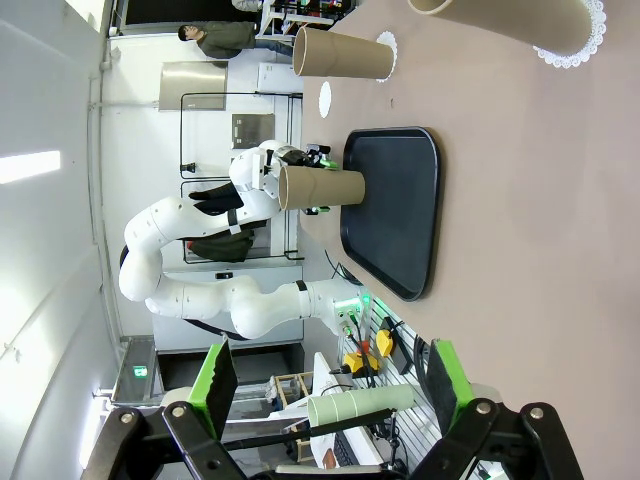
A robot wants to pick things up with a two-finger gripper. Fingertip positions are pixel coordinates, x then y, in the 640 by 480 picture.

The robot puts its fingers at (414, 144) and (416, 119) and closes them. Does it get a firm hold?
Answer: Yes

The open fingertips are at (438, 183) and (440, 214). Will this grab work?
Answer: No

